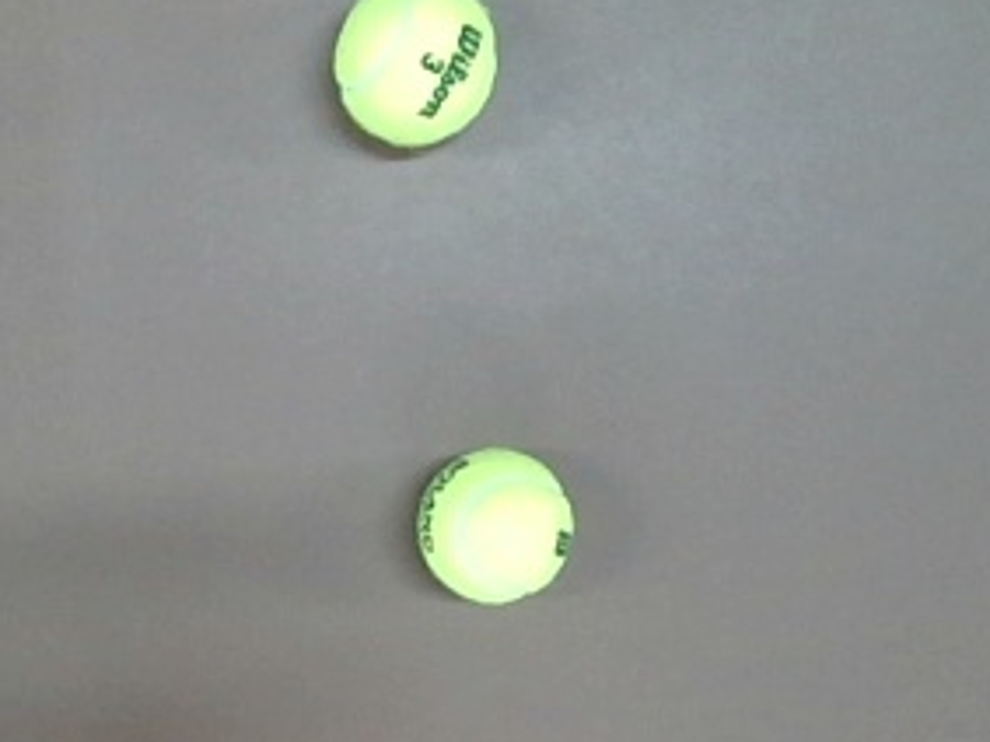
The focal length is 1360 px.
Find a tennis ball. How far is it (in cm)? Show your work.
Pixel: (414, 57)
Edge pixels: (343, 24), (487, 96)
Apparent size = sqrt((487 - 343)^2 + (96 - 24)^2) = 161 px
Physical size ≈ 6.6 cm
Distance = focal length * physical size / apparent size = 1360 * 6.6 / 161 = 55.8 cm
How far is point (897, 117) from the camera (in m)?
0.60
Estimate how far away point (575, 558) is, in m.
0.64
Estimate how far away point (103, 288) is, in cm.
61.9
